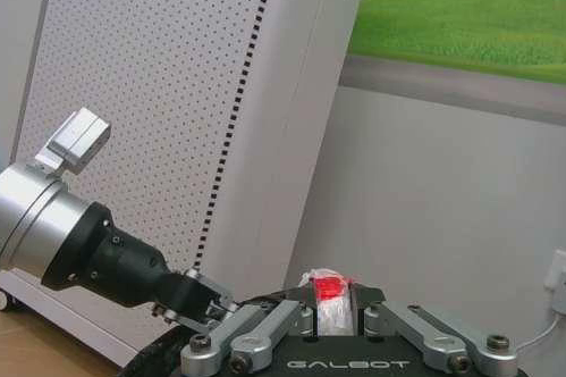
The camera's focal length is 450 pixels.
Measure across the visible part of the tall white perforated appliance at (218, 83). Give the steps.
Physical size ≈ 59.7 cm
Edges: (39, 35), (327, 113)
Size in pixels = sqrt((327 - 39)^2 + (113 - 35)^2) = 298 px
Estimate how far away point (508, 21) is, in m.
0.99
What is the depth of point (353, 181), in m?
1.14
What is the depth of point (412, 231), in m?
1.07
